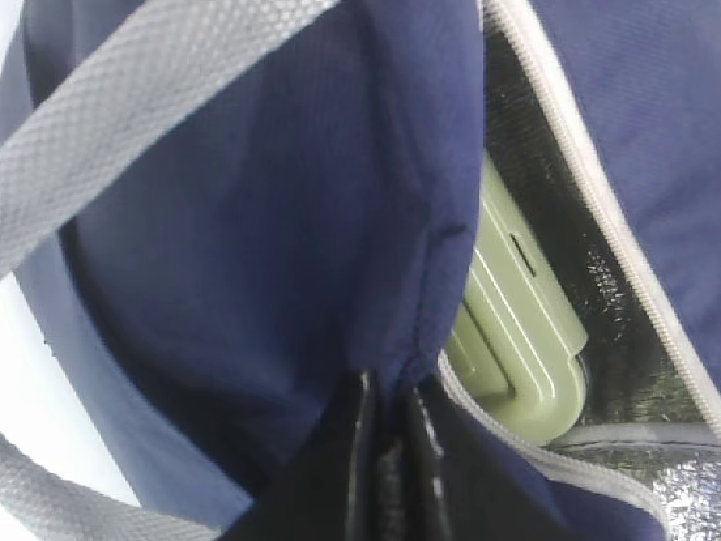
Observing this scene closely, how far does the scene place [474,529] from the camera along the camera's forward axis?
0.071 metres

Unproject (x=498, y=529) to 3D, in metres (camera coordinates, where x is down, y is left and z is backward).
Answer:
(0.028, -0.015, -0.071)

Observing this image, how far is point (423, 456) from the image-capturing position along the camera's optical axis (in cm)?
8.9

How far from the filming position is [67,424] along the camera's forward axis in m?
0.259

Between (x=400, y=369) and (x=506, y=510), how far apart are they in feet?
0.119

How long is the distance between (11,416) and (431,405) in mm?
208

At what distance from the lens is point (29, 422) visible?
252 mm

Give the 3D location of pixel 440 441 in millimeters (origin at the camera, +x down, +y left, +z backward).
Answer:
(24, -12, -93)

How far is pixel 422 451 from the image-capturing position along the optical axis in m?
0.091

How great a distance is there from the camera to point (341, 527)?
7.2cm

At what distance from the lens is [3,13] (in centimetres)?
27.2

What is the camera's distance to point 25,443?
0.251 meters

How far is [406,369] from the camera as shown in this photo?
10.9cm

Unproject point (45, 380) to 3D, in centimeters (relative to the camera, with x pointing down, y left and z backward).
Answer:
(4.3, 12.3, -25.7)
